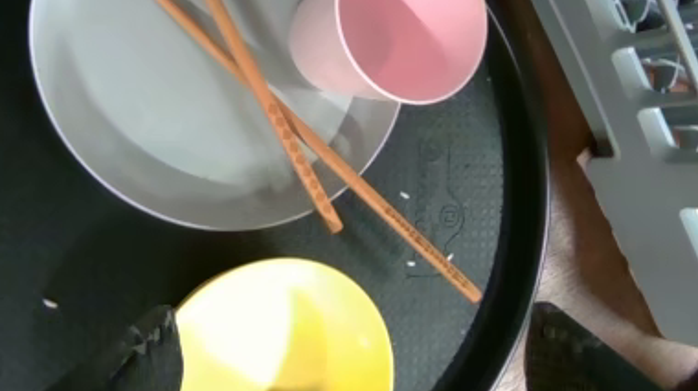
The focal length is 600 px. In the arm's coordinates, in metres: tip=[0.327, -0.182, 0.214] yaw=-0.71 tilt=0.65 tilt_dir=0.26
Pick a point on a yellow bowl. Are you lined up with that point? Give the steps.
Yellow bowl: pixel (280, 325)
Going straight down, the gripper lands at: (182, 221)
Gap right in the picture ≈ 0.054 m
Gap up in the picture ≈ -0.058 m
Picture right, in the arm's axes = (cos(yaw), sin(yaw)) = (cos(-0.71), sin(-0.71)) = (0.758, -0.652)
Picture up, in the arm's axes = (-sin(yaw), cos(yaw)) = (0.652, 0.758)
Move = gap right × picture right + gap up × picture up = 0.054 × (0.758, -0.652) + (-0.058) × (0.652, 0.758) = (0.003, -0.079) m
Target = tip + move = (0.327, -0.182) + (0.003, -0.079) = (0.330, -0.261) m
Distance to move = √(0.003² + (-0.079)²) = 0.079 m
Lined up (within 0.02 m)? 0.079 ≥ 0.02, so no
